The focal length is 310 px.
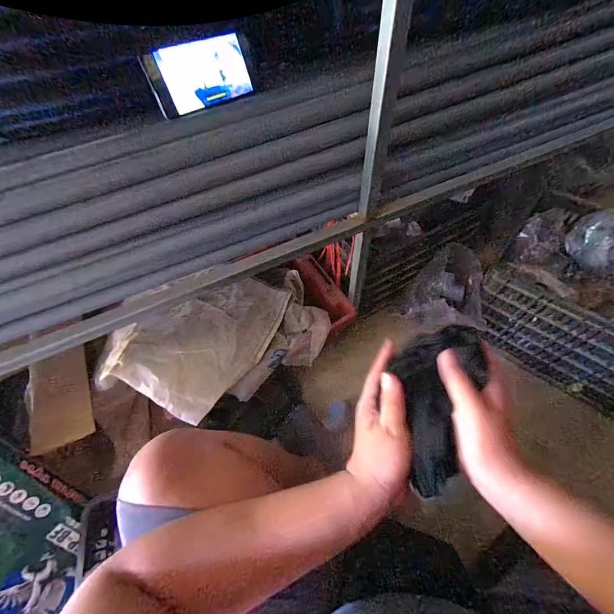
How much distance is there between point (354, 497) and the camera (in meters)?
0.304

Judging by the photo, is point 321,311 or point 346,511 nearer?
point 346,511

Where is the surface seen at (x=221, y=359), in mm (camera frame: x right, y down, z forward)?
(-189, 117, 697)

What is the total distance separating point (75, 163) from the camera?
0.616 metres

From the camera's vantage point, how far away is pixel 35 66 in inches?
17.37

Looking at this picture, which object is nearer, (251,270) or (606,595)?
(606,595)

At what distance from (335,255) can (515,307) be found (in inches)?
17.68

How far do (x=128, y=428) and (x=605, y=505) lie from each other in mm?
1202

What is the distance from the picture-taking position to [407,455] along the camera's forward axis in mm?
312

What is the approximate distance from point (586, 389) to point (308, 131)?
0.883m

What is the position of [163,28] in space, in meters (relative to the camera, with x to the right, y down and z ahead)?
(-0.232, -0.452, 0.510)

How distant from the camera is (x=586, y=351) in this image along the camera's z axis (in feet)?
2.305

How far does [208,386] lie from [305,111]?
1.911 feet

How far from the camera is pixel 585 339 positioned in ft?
2.238

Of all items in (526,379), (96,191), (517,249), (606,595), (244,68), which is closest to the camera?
(606,595)

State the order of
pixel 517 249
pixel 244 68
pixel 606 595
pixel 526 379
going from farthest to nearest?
pixel 526 379 → pixel 517 249 → pixel 244 68 → pixel 606 595

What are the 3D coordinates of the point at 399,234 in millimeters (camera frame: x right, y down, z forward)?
(239, -186, 809)

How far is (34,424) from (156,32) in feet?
2.592

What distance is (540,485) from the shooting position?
283 mm

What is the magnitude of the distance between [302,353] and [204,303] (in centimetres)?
27.5

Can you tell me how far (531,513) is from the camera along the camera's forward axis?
0.284m

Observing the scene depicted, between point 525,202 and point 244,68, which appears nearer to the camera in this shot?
point 244,68

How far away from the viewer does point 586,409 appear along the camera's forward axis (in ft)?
2.569
